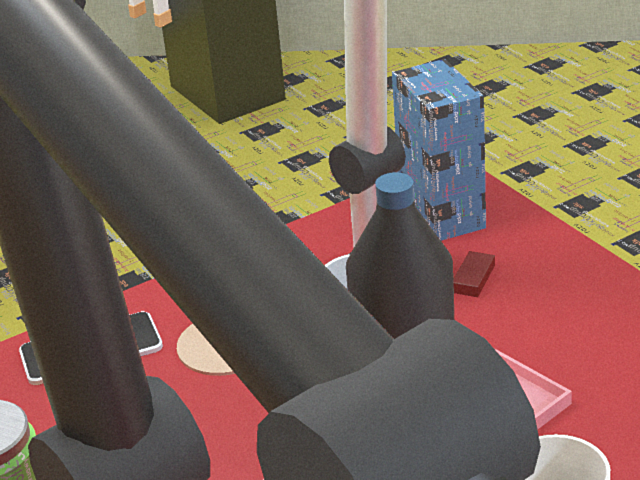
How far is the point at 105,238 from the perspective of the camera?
1013 mm

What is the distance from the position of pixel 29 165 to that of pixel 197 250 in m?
0.243

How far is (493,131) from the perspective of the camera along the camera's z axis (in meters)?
3.655

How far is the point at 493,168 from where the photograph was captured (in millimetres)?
3504

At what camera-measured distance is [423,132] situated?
1536 millimetres

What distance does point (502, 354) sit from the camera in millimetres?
1401

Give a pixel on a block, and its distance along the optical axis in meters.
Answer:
[473, 273], 1.519 meters

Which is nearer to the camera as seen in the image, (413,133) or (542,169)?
(413,133)

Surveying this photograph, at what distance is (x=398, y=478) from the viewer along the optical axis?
2.152ft

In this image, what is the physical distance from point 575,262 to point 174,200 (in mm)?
856

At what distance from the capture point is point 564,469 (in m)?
1.220

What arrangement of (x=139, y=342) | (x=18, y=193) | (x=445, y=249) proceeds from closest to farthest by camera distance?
(x=18, y=193)
(x=445, y=249)
(x=139, y=342)

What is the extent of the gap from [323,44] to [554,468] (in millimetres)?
2993

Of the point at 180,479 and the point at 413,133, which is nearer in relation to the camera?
the point at 180,479

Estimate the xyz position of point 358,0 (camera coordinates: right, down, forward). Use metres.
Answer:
(0.036, -0.222, 1.320)

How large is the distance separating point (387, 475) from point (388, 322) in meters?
0.494

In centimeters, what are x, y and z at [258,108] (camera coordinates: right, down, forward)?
(-16.6, -35.5, 384.2)

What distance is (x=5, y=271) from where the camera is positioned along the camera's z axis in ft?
10.812
